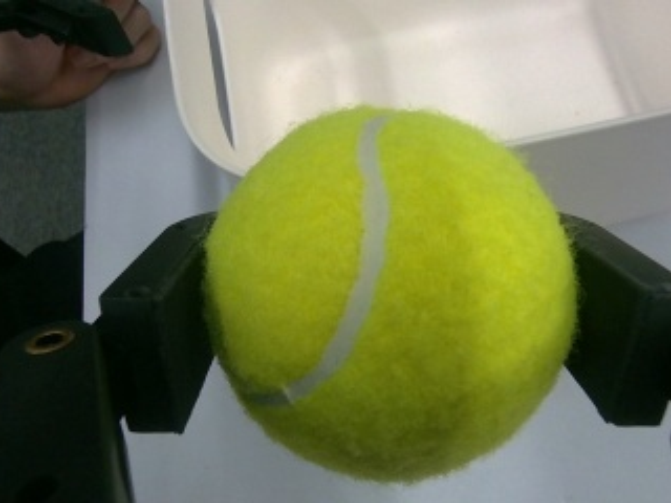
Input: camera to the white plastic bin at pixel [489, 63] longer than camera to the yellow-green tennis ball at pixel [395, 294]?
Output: Yes.
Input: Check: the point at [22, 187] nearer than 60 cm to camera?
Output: No.
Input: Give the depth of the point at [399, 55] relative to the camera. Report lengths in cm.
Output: 30.7 cm.
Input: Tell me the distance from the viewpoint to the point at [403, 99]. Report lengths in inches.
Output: 11.7 in, roughly.
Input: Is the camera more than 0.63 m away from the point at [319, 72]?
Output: No.
